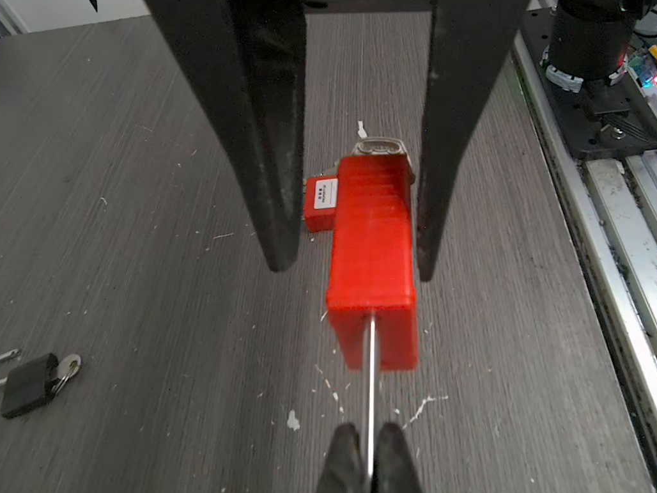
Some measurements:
Operator: hmm, the lock seen at (39, 376)... left of my hand or right?
Robot: Left
Operator: Would the gripper still be short of the lock seen at (39, 376) after advancing 29 cm in the direction it points? Reply YES or NO.
Robot: NO
